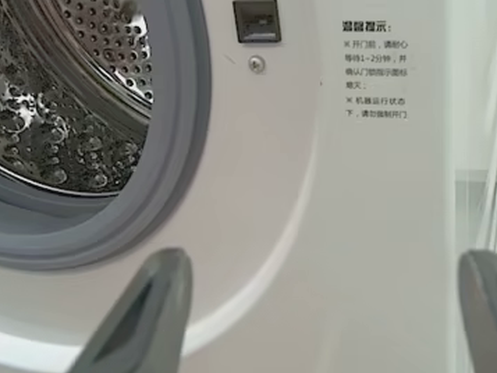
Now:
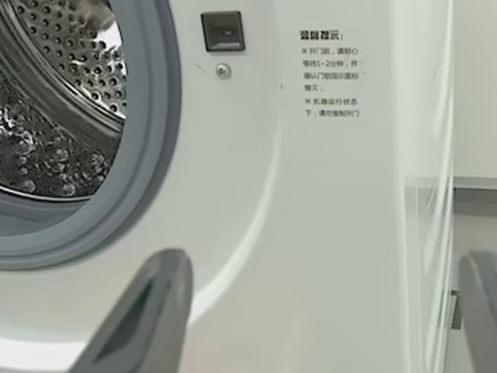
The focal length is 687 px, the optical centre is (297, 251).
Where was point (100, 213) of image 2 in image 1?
[130, 211]
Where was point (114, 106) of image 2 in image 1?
[149, 93]
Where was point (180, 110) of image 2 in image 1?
[210, 105]
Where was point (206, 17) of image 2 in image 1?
[239, 4]
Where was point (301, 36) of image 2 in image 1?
[343, 28]
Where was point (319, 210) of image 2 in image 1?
[359, 219]
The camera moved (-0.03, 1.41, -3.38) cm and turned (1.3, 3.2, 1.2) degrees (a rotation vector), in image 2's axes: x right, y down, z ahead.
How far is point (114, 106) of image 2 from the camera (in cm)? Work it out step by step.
Match in image 1: (149, 93)
Lens distortion: small
With the camera's turn undone = (149, 93) rotated by (-1.3, -3.2, -1.2) degrees = (106, 111)
Parallax in x = 106 − 114 = -8 px, too small to triangulate
Depth ≈ 84.7 cm
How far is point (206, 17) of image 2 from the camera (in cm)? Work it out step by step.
Match in image 1: (239, 4)
Lens distortion: small
With the camera's turn undone = (239, 4) rotated by (-1.3, -3.2, -1.2) degrees = (196, 22)
Parallax in x = 196 − 206 = -10 px
Pixels from centre = 196 − 297 = -101 px
Depth = (focal length × move right − pixels from centre × move ahead) / parallax = (687 × (-0.03) − (-101) × (-3.38)) / (-10) = (-20.61 − 341.38) / (-10) = -361.99 / (-10) = 36.2 cm
